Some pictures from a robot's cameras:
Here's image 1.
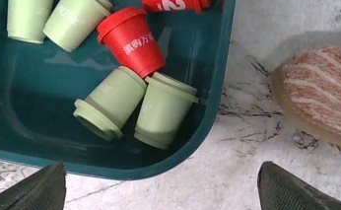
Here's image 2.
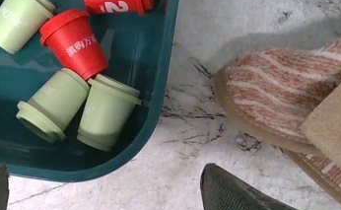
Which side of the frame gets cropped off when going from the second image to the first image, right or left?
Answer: right
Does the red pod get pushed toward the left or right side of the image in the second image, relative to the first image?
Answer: left
